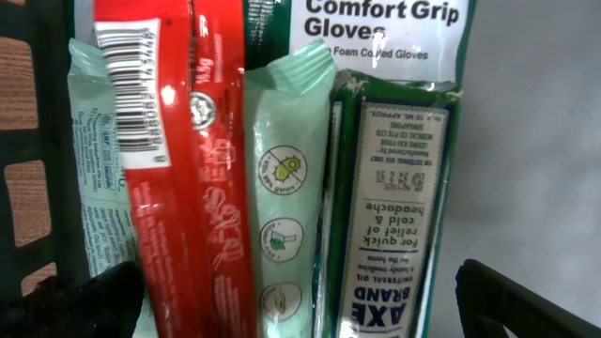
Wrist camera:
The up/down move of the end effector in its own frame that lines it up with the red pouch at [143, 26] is 2.8 in up.
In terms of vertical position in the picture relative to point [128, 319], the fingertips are further up.
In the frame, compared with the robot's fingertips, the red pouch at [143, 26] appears higher.
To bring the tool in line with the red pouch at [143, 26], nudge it left.
